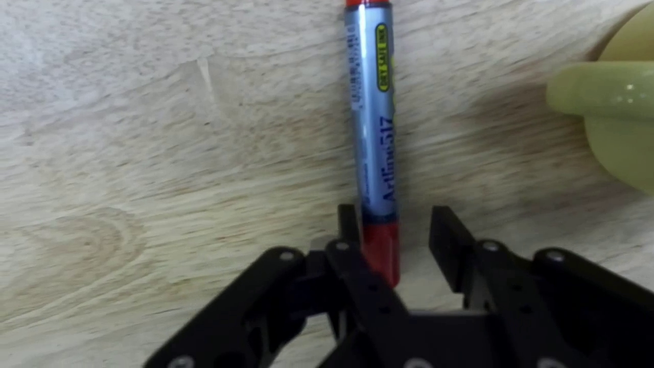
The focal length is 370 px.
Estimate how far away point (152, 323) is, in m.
0.20
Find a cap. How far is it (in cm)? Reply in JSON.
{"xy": [380, 247], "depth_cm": 16.6}
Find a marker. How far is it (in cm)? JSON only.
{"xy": [380, 142], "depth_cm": 15.1}
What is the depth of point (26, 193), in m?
0.17
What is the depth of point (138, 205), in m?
0.18
